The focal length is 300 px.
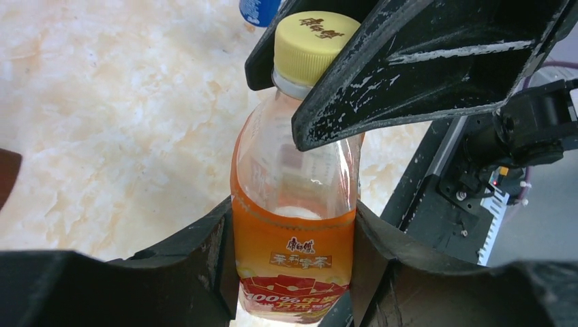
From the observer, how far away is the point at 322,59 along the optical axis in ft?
0.281

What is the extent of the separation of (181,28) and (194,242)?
1.281 feet

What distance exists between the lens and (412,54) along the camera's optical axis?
0.287 ft

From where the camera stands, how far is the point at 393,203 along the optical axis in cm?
41.2

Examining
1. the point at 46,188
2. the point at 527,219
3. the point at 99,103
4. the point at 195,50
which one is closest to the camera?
the point at 46,188

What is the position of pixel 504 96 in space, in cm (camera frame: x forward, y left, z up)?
(10.4, -7.6, 2.4)

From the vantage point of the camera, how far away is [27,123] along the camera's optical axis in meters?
0.314

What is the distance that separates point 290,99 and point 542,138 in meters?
0.361

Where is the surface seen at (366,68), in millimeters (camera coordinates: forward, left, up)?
(84, -21, 27)

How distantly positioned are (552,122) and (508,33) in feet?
1.032

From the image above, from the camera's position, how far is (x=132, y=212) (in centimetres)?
31.8

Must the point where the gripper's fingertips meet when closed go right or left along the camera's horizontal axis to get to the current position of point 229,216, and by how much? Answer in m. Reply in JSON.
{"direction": "left", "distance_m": 0.025}

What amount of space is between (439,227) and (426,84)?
361 millimetres

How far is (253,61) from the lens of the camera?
110 mm

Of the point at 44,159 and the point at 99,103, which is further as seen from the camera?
the point at 99,103

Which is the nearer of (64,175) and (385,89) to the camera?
(385,89)

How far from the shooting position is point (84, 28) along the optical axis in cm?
35.8

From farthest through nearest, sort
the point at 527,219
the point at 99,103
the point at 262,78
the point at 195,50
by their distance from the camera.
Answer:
the point at 527,219, the point at 195,50, the point at 99,103, the point at 262,78

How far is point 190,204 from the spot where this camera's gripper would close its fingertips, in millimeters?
223

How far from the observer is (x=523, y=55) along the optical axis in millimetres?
94

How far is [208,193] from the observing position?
344 millimetres

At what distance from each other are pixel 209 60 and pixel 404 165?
0.308 metres

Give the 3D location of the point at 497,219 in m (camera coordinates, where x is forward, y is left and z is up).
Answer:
(0.437, -0.306, -0.083)

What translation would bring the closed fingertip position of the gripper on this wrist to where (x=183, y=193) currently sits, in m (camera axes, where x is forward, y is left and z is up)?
(0.188, 0.126, -0.015)

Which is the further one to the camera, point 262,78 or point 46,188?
point 46,188

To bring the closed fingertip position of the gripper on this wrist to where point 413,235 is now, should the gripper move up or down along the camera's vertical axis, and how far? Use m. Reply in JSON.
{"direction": "down", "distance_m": 0.078}

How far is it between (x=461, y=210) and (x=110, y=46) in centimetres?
51.7
